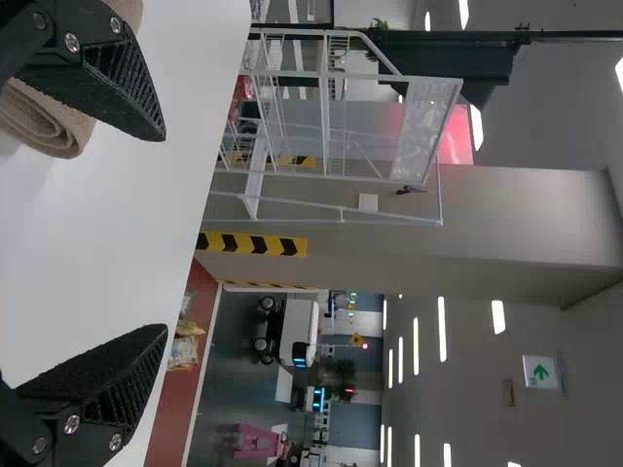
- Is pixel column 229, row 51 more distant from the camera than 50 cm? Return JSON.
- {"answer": true}
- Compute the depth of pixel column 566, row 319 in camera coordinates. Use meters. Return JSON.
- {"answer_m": 2.833}
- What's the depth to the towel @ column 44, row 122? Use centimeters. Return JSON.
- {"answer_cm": 29.0}
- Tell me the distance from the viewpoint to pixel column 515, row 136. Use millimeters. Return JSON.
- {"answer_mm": 3981}
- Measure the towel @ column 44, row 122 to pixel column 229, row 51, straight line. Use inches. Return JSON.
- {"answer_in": 21.6}
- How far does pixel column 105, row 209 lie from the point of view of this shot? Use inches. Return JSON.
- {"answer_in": 16.3}
